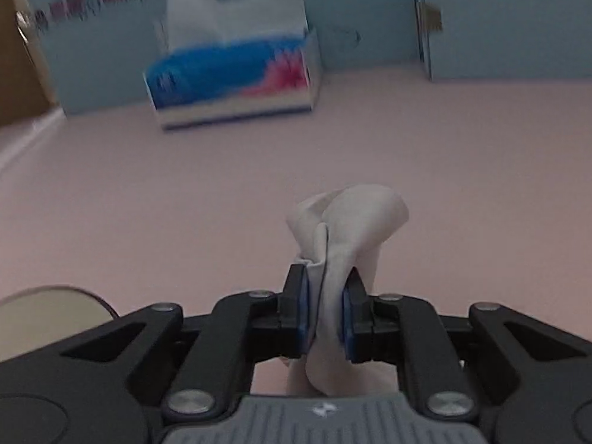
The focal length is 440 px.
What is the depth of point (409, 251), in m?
0.224
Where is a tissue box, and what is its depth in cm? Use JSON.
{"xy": [215, 83], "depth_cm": 38.6}
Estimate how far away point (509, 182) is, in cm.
25.9
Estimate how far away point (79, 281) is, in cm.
24.3
